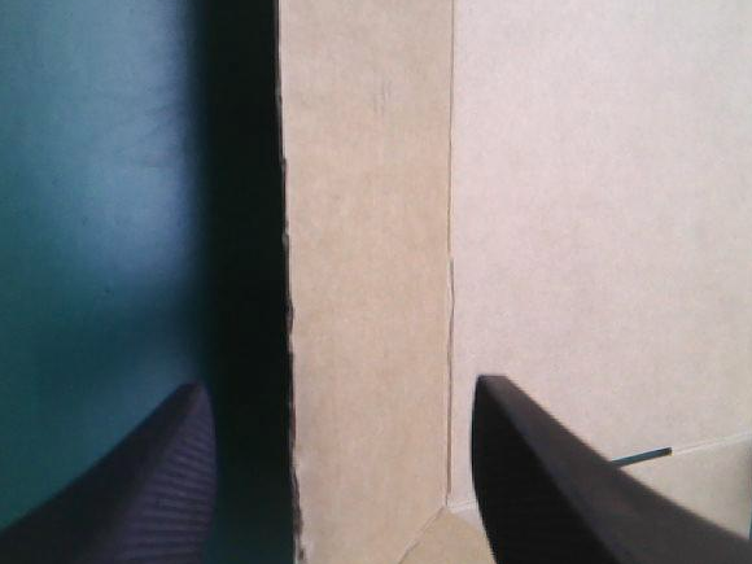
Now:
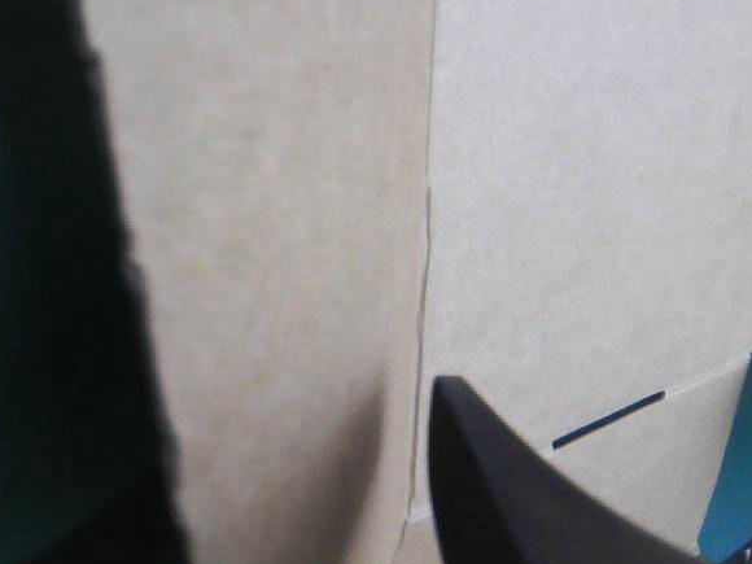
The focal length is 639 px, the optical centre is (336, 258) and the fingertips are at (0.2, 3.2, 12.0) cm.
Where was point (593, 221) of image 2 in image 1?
[581, 295]
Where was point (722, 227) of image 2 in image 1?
[705, 313]
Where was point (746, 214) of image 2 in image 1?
[726, 305]
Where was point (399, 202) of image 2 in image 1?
[426, 258]
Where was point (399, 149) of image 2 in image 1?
[425, 228]
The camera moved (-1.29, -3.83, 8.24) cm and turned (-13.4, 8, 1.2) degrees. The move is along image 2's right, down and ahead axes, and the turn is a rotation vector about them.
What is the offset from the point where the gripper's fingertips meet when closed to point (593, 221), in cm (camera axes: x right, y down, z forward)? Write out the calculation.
Match in image 1: (581, 295)
Lens distortion: small
With the camera's turn undone = (581, 295) rotated by (13.4, -8, -1.2) degrees = (485, 142)
Parallax in x = 485 - 593 = -108 px
Pixels from centre = 485 - 336 = 149 px
Depth = (focal length * move right - pixels from centre * move ahead) / parallax = (639 * (-1.29) - 149 * 8.24) / (-108) = (-824.31 - 1227.76) / (-108) = -2052.07 / (-108) = 19.0 cm
Right of the camera = (x - centre x) * depth / focal length = (593 - 336) * 19.0 / 639 = 7.6 cm
Down from the camera = (y - centre y) * depth / focal length = (221 - 258) * 19.0 / 639 = -1.1 cm
Offset = (right, down, depth) - fingertips = (7.6, -1.1, 19.0) - (0.2, 3.2, 12.0) = (7.4, -4.3, 7.0) cm
Between the fingers? no
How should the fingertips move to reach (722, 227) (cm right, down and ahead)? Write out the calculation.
Match in image 1: (705, 313)
Lens distortion: small
With the camera's turn undone = (705, 313) rotated by (13.4, -8, -1.2) degrees = (596, 157)
Parallax in x = 596 - 722 = -126 px
Pixels from centre = 596 - 336 = 260 px
Depth = (focal length * move right - pixels from centre * move ahead) / parallax = (639 * (-1.29) - 260 * 8.24) / (-126) = (-824.31 - 2142.4) / (-126) = -2966.71 / (-126) = 23.5 cm
Right of the camera ≈ 14.0 cm
Down from the camera ≈ -1.1 cm
Offset = (right, down, depth) - fingertips = (14.0, -1.1, 23.5) - (0.2, 3.2, 12.0) = (13.8, -4.3, 11.5) cm
Between the fingers? no
